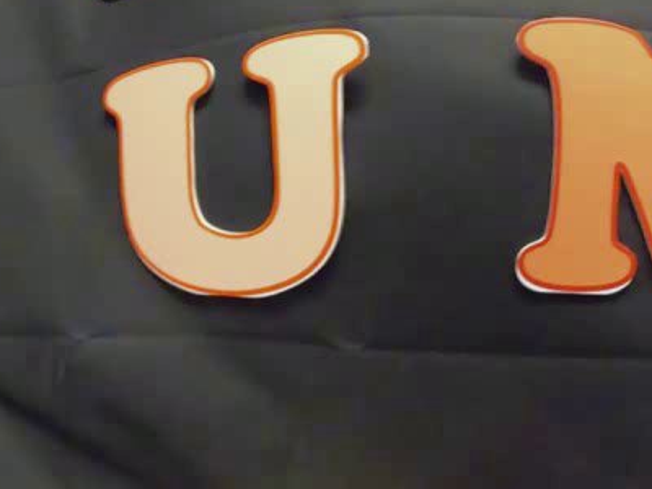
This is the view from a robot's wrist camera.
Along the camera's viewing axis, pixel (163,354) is 61 centimeters out.
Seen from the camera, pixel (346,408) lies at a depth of 57 centimeters.
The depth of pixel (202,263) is 58 centimeters.
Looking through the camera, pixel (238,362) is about 59 centimeters away.
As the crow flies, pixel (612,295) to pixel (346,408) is 33 centimeters.
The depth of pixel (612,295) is 48 centimeters.
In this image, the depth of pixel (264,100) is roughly 56 centimeters.
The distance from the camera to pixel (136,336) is 61 centimeters.
